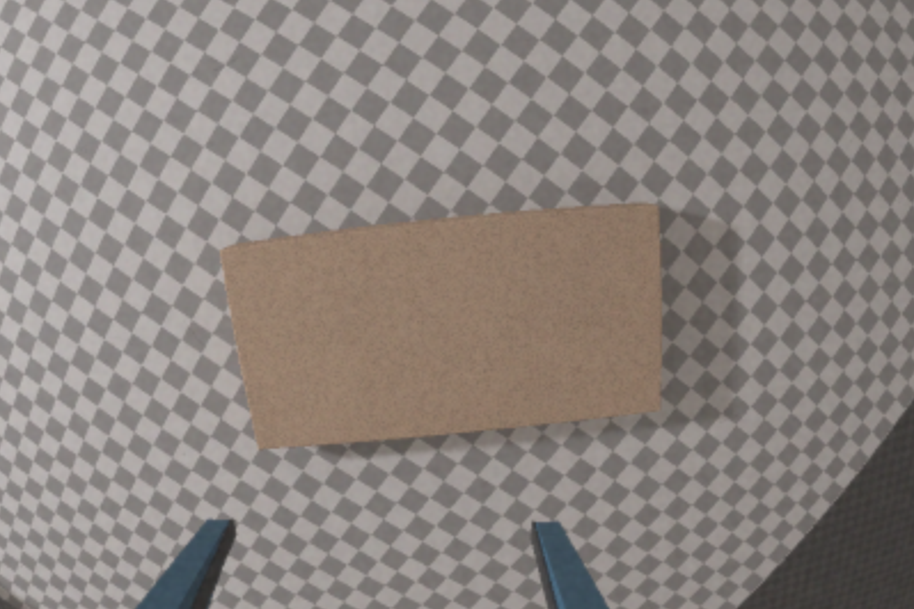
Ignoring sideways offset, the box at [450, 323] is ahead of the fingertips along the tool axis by 173 mm.
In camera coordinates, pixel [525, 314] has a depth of 297 mm.
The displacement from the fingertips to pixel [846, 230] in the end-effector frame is 254 mm to the right, 49 mm up and 195 mm forward.
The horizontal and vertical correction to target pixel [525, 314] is 58 mm to the right and 1 mm up.
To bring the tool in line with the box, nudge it right.
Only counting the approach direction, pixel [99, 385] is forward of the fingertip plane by 199 mm.
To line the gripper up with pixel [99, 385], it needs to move 183 mm to the left.
